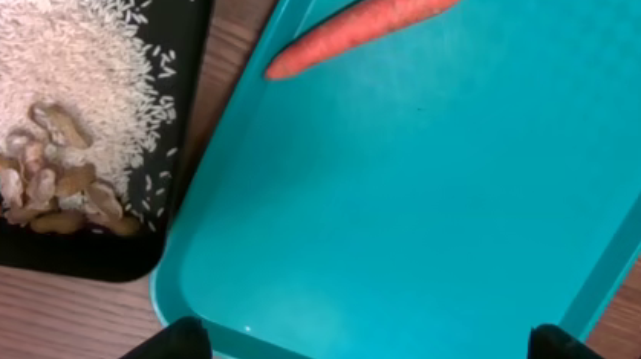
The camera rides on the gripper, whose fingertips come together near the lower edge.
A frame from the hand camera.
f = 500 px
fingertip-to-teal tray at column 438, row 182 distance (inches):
9.6
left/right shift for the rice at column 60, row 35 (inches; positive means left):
6.6
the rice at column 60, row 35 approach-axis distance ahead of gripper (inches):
7.9
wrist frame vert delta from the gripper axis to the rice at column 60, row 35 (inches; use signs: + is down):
-0.8
